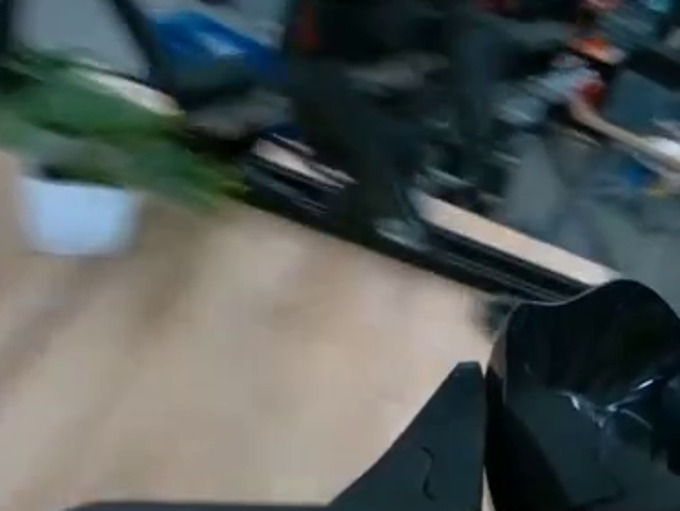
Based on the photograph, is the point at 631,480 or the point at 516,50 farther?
the point at 516,50

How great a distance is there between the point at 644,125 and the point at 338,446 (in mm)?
2024

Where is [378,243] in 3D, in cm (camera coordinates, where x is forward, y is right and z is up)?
(63.0, 4.3, 1.2)

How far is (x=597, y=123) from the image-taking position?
1998mm

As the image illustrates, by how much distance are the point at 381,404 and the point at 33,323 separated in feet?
0.796

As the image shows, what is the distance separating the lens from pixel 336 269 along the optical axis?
22.65 inches

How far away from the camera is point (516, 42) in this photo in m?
0.266

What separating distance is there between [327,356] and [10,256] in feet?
0.777

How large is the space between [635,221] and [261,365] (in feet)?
12.167

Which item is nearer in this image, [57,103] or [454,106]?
[454,106]

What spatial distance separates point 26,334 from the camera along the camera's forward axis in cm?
40.0

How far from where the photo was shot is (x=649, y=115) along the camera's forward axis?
6.504 feet

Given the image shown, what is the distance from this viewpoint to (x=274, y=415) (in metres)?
0.409

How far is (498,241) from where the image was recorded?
0.726m

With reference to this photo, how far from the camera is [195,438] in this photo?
374 millimetres

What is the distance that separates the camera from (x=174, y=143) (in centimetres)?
47.4

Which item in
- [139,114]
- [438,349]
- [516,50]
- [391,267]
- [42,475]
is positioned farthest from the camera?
[391,267]

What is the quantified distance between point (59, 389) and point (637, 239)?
3.545 metres

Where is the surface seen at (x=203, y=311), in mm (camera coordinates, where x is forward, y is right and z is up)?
(469, -102, -43)

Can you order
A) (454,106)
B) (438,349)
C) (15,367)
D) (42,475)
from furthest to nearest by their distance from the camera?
(438,349)
(15,367)
(42,475)
(454,106)

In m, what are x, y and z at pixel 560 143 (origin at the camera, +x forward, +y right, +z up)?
(3.792, 1.468, 0.745)

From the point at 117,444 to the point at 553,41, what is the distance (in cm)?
32.2

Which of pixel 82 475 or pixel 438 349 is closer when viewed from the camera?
pixel 82 475
